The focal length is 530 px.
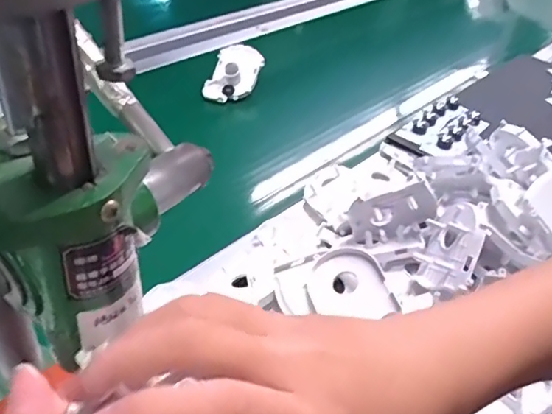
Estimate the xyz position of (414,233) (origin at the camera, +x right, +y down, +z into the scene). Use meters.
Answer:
(0.135, 0.026, 0.519)

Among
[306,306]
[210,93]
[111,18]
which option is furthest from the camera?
[210,93]

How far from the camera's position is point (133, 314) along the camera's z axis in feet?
0.781

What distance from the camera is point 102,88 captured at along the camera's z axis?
0.944ft

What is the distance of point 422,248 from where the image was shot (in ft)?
1.669

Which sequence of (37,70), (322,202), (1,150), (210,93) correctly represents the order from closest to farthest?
(37,70) → (1,150) → (322,202) → (210,93)

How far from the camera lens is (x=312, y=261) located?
0.486 m

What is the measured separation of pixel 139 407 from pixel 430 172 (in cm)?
46.3

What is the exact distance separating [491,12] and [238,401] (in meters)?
1.770

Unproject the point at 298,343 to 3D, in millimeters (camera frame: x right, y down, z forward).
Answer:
(8, 48, 188)

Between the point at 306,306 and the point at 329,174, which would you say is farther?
the point at 329,174

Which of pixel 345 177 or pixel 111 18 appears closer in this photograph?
pixel 111 18

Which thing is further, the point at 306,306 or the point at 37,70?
the point at 306,306

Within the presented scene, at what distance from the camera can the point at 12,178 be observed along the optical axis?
0.196 meters

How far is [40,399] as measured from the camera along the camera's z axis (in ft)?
0.544

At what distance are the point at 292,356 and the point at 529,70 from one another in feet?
3.102

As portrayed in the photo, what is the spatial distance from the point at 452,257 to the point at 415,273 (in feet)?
0.199

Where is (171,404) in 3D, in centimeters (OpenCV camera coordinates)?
(-2.9, 5.5, 14.8)

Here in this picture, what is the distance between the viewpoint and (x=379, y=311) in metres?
0.447

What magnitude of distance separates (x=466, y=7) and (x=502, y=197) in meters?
1.359

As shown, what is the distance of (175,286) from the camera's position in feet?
1.511

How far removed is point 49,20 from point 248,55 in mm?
659

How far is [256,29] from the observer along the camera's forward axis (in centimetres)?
102.5
